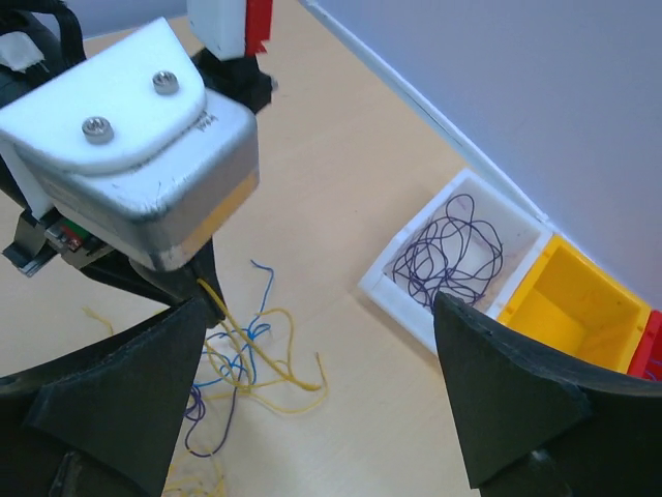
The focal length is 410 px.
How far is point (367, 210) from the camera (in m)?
0.503
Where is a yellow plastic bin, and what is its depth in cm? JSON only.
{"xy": [566, 305], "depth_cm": 46.9}
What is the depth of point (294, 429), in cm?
36.6
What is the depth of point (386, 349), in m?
0.419
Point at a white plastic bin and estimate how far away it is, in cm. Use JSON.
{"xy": [522, 233], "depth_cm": 45.0}
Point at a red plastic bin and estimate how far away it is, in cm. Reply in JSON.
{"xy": [639, 367], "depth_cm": 37.0}
